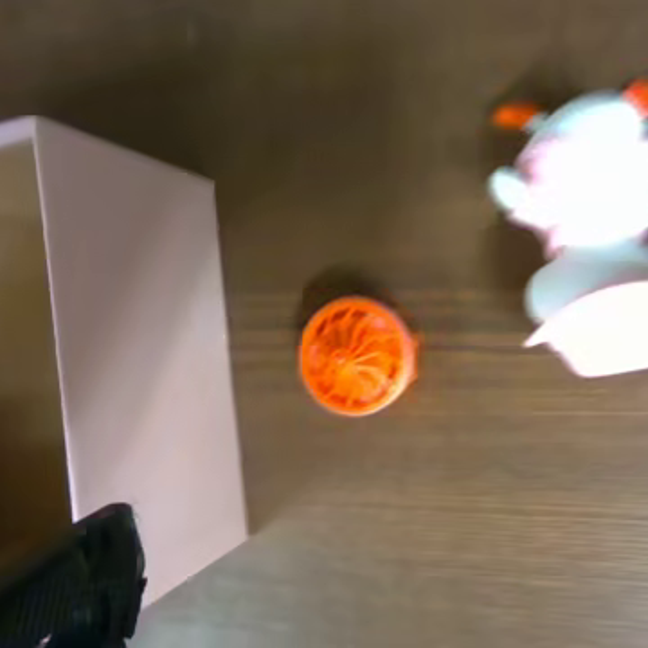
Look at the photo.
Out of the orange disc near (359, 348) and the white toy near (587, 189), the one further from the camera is the orange disc.
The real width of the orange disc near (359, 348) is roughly five centimetres.
